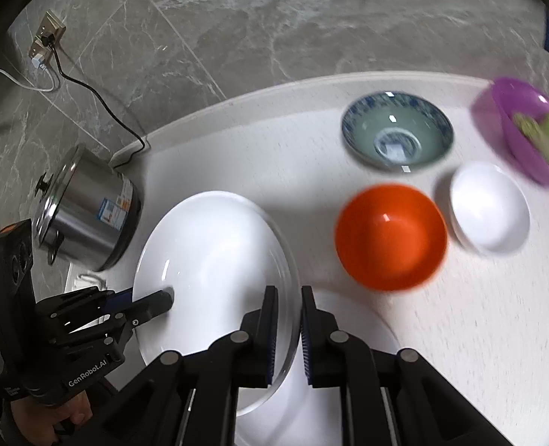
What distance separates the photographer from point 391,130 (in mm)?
274

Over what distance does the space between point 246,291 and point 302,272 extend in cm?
10.6

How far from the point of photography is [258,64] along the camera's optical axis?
30.1 centimetres

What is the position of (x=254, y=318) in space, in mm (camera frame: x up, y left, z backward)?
(-43, 9, -98)

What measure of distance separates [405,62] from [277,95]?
215 mm

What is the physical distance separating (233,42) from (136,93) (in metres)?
0.239

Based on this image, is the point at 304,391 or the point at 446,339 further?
the point at 304,391

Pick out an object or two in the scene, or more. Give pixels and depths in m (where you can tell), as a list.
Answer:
- purple bowl [515, 100]
- steel pot [85, 207]
- orange bowl [392, 238]: 0.224 m
- blue-patterned bowl [398, 134]: 0.270 m
- wall socket [46, 34]
- small white bowl [490, 207]

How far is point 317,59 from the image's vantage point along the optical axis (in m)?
0.277

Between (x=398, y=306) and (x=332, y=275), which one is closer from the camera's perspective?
(x=398, y=306)

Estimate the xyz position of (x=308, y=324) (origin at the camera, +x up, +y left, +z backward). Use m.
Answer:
(-0.041, -0.014, -0.086)

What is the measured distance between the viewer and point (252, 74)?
1.051 feet

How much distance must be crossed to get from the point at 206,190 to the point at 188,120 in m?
0.175

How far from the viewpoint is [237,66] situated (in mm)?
306

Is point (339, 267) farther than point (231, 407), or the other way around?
point (339, 267)

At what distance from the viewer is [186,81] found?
0.337m

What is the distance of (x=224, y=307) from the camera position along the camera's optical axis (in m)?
0.172

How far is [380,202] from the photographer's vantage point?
8.77 inches
